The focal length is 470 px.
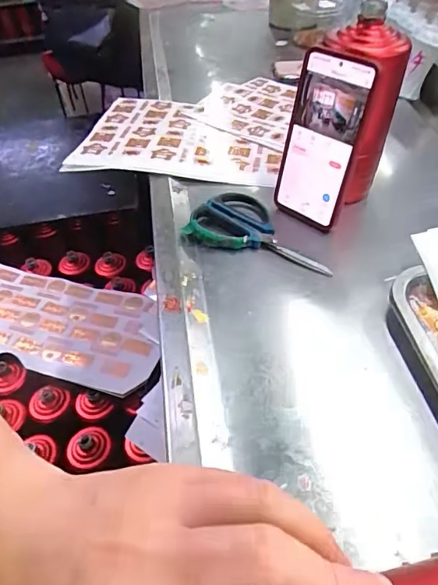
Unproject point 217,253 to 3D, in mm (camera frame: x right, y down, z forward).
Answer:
(-1, -41, 492)

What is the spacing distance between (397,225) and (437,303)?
169 millimetres

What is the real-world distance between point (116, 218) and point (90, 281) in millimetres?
253

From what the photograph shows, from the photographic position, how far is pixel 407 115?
769 millimetres

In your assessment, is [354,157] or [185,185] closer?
[354,157]

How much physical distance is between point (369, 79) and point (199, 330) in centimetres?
27.5

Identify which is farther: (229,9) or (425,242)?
(229,9)

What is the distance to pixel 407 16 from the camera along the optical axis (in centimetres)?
82.7

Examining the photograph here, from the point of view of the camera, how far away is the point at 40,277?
1.062 metres

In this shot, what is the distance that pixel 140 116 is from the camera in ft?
2.296

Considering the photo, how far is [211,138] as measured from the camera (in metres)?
0.664

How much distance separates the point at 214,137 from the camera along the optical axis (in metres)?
0.671

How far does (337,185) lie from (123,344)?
0.569 metres

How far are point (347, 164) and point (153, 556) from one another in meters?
0.409

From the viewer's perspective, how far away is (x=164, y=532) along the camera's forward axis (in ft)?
0.562

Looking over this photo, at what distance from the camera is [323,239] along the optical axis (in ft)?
1.651

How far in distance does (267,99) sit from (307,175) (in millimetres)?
332

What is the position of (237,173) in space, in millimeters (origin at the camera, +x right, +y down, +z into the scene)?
(23, -152, 598)

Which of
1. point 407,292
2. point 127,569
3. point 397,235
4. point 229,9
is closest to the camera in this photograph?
point 127,569

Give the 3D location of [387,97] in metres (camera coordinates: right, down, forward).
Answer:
(0.169, -0.194, 0.468)

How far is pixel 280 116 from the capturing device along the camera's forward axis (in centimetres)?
71.5

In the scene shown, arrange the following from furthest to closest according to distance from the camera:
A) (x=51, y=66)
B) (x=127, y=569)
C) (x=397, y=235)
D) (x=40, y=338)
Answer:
(x=51, y=66) → (x=40, y=338) → (x=397, y=235) → (x=127, y=569)
